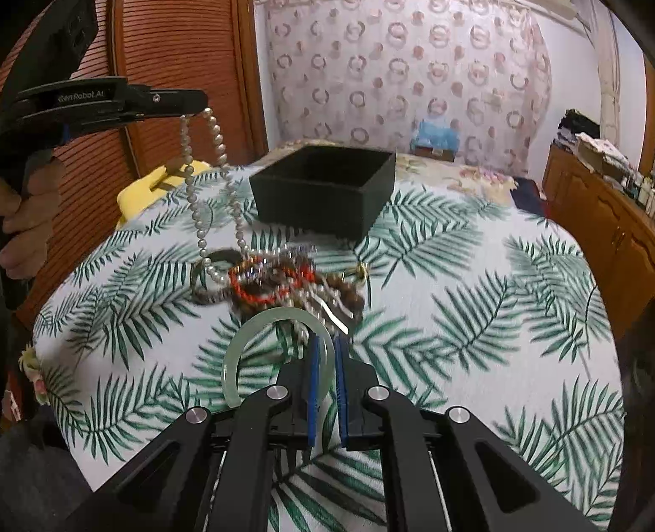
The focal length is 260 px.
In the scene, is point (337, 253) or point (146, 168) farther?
point (146, 168)

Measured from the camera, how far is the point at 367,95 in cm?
173.7

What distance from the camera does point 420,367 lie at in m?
0.151

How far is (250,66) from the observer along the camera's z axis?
112.7cm

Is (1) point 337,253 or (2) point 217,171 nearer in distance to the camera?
(1) point 337,253

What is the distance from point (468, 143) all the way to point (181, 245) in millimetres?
2117

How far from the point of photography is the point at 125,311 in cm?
20.0

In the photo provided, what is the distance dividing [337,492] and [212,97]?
137.3 cm

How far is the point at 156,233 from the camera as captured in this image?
1.008 feet

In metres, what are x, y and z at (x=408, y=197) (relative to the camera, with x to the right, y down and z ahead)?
(0.105, -0.089, 0.319)

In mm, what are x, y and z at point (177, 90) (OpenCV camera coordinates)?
(-97, -116, 120)

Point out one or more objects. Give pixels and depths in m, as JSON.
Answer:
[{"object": "bench", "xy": [476, 289], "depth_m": 0.196}]

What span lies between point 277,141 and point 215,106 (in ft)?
4.420

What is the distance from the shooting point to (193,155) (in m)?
0.971

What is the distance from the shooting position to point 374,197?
0.834ft

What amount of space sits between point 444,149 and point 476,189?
86.3 cm

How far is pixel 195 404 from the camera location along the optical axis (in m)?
0.136

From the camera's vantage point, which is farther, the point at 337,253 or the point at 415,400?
the point at 337,253
